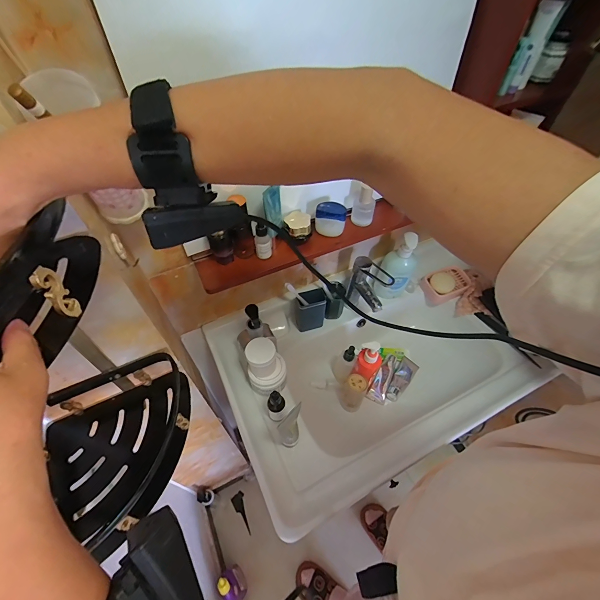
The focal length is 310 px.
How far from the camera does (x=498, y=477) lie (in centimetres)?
23.3

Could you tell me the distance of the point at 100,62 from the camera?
352 millimetres

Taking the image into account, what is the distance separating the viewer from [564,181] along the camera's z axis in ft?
0.508

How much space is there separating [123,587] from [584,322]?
30.2cm

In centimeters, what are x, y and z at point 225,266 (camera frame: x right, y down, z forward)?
(-14.1, -6.3, 59.3)

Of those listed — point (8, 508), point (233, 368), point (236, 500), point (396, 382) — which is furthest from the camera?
point (236, 500)

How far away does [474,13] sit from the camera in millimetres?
537

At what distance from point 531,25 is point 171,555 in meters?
0.901

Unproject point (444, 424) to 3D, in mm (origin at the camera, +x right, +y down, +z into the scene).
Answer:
(321, 277, 691)

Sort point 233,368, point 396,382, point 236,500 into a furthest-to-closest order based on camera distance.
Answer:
1. point 236,500
2. point 396,382
3. point 233,368

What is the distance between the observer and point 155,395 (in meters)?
0.528

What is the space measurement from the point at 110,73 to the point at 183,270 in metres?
0.320

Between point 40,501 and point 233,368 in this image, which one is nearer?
point 40,501

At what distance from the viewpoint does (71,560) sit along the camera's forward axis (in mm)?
170

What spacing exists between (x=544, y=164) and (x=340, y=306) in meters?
0.692

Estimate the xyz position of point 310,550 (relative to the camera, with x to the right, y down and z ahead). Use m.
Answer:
(0.038, 0.933, 1.161)

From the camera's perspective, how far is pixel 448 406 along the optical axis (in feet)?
2.346

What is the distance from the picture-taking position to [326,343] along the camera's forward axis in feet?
2.859

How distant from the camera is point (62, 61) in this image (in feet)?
1.100

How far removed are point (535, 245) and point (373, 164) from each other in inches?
3.98

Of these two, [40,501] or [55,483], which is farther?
[55,483]

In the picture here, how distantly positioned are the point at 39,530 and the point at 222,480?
118.6cm

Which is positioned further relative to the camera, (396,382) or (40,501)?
(396,382)
